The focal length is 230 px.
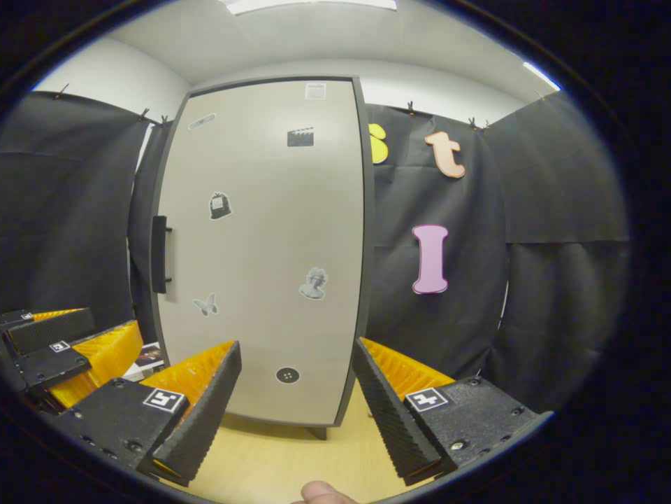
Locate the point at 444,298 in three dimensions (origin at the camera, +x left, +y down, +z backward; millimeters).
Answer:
(-427, 194, -772)

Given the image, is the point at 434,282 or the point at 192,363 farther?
the point at 434,282

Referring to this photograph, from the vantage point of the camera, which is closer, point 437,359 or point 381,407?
point 381,407

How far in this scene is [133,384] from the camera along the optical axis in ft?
0.158

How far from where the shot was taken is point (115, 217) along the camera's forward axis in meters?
0.581

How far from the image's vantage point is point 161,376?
6.9cm

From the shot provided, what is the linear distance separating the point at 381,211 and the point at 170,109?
131.8cm

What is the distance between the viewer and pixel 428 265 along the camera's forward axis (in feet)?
2.595

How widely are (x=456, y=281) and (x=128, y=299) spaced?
1.346 m

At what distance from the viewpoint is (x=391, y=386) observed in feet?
0.281

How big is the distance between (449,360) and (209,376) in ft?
3.167

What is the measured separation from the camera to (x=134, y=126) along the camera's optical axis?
0.581 metres

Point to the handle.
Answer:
[159, 254]

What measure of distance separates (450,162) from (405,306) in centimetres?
70.0

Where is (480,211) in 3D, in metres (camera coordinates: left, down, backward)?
(-0.608, -0.186, -0.771)

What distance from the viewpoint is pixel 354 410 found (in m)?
0.502

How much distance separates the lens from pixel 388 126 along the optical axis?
85.8cm
